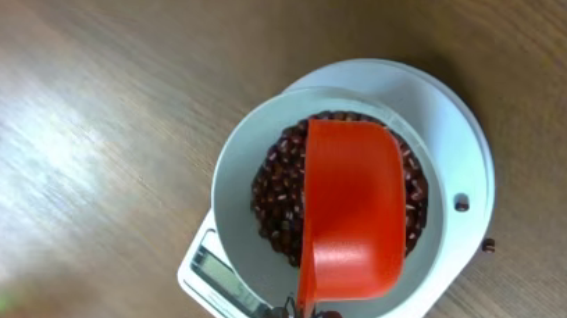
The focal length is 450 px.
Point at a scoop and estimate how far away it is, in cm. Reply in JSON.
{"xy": [355, 197], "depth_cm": 12.0}
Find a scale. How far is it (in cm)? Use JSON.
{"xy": [382, 79], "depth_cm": 25.0}
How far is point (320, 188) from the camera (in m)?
0.12
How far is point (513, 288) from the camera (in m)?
0.28
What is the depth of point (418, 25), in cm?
27.8
